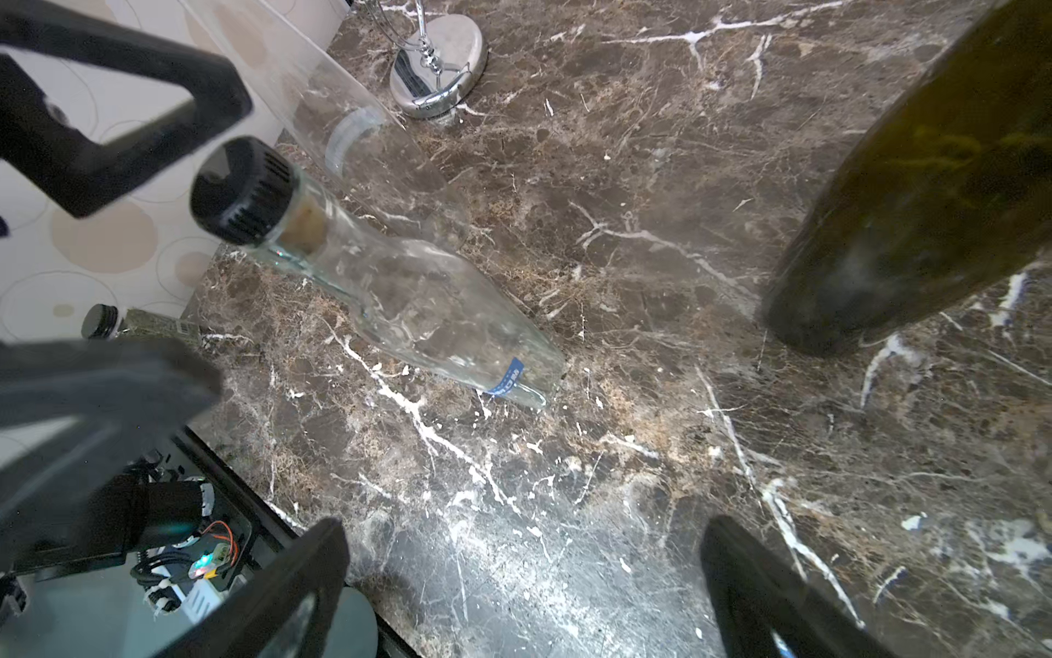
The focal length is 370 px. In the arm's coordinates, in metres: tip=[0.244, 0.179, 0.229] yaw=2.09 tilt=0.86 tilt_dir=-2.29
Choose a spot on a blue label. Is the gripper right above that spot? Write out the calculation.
Blue label: pixel (516, 366)
Where the gripper would land: (624, 491)
Error right in the picture ≈ -0.053 m
Error up in the picture ≈ 0.075 m
Picture right, in the arm's axes = (cos(yaw), sin(yaw)) = (cos(2.09), sin(2.09)) = (-0.496, 0.868)
Picture up, in the arm's axes = (-sin(yaw), cos(yaw)) = (-0.868, -0.496)
Move = error right × picture right + error up × picture up = -0.053 × (-0.496, 0.868) + 0.075 × (-0.868, -0.496) = (-0.039, -0.083) m
Goal = tip + move = (0.244, 0.179) + (-0.039, -0.083) = (0.205, 0.096) m
Distance to move = √((-0.039)² + (-0.083)²) = 0.092 m
Lined up (within 0.02 m)? 0.092 ≥ 0.02, so no
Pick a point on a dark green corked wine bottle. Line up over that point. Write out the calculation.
Dark green corked wine bottle: pixel (929, 217)
Where the gripper would land: (624, 491)
Error right in the picture ≈ 0.134 m
Error up in the picture ≈ 0.097 m
Picture right, in the arm's axes = (cos(yaw), sin(yaw)) = (cos(2.09), sin(2.09)) = (-0.496, 0.868)
Picture up, in the arm's axes = (-sin(yaw), cos(yaw)) = (-0.868, -0.496)
Move = error right × picture right + error up × picture up = 0.134 × (-0.496, 0.868) + 0.097 × (-0.868, -0.496) = (-0.151, 0.068) m
Goal = tip + move = (0.244, 0.179) + (-0.151, 0.068) = (0.093, 0.247) m
Distance to move = √((-0.151)² + 0.068²) = 0.166 m
Lined up before the move (within 0.02 m)? 0.166 ≥ 0.02, so no
